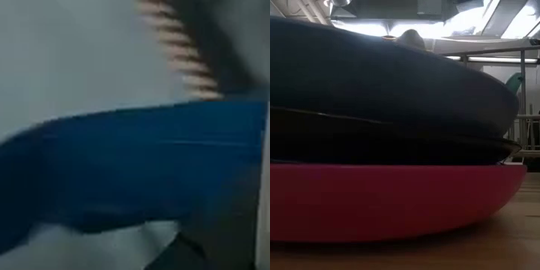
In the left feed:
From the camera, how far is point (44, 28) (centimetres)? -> 153.7
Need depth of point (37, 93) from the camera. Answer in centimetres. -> 141.0
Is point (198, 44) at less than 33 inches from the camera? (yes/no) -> No.
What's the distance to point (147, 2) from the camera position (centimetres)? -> 187.8
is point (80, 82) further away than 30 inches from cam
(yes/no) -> Yes.
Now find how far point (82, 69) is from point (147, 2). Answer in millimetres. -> 453
